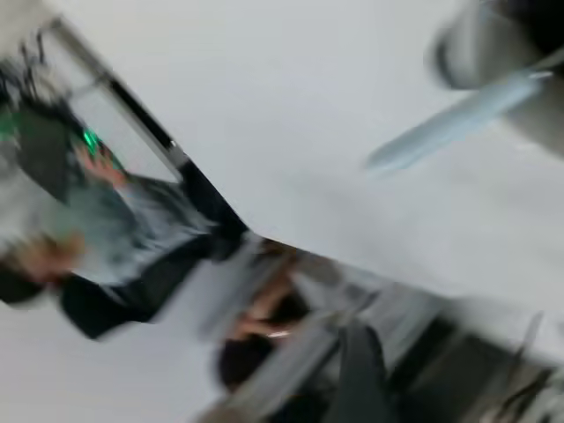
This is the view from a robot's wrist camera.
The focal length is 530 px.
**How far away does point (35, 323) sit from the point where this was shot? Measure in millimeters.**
2063 mm.

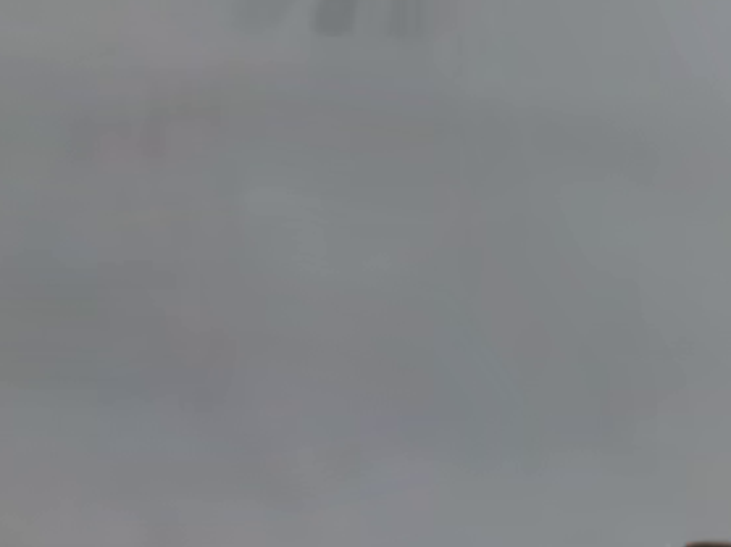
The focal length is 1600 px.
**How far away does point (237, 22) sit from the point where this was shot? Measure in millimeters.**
579 mm.

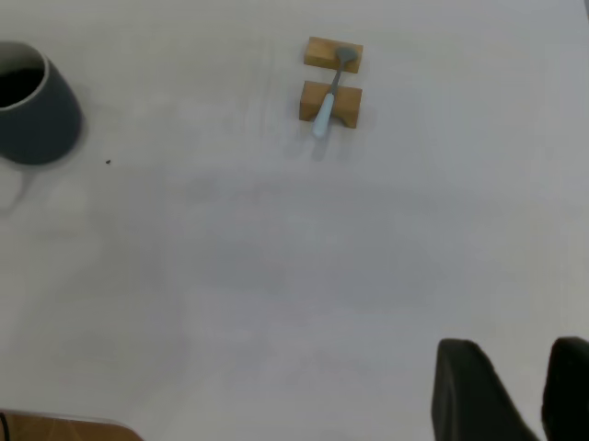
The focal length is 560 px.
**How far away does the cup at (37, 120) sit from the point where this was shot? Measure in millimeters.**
516 mm.

